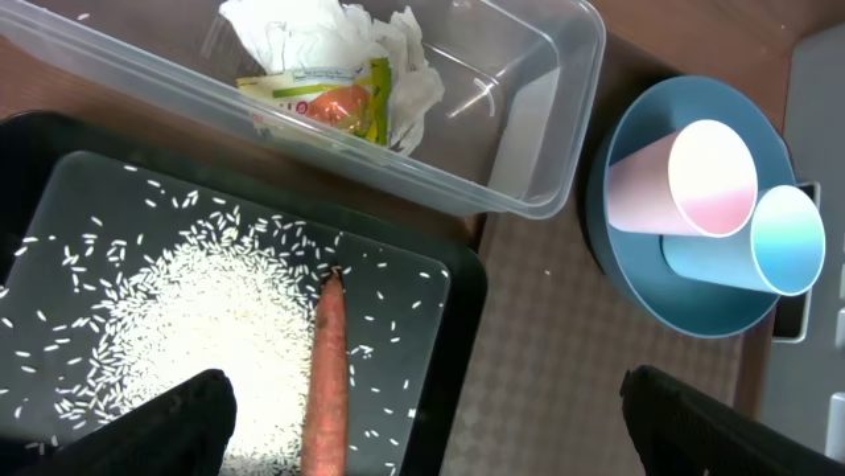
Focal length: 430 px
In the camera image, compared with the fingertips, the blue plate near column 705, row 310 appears higher.
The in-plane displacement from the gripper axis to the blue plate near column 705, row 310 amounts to 22.7 cm right and 13.2 cm down.
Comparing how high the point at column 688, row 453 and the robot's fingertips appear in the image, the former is lower.
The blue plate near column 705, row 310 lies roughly 33.9 cm from the fingertips.
